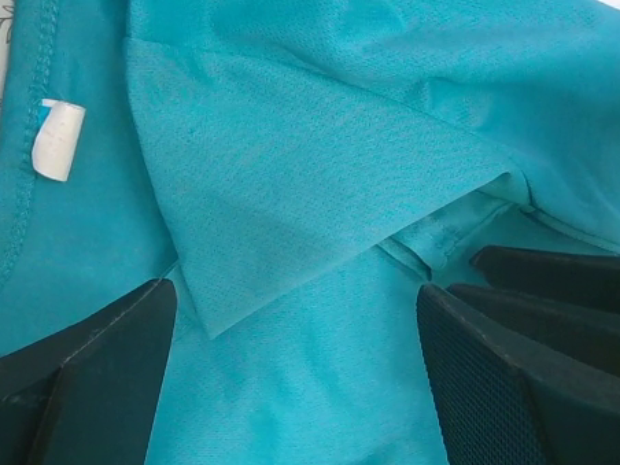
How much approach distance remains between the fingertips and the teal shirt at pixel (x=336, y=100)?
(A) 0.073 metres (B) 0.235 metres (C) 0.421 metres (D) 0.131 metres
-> (A)
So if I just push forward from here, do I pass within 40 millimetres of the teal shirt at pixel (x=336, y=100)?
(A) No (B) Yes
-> (B)
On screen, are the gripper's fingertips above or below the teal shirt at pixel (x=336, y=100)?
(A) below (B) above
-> (A)
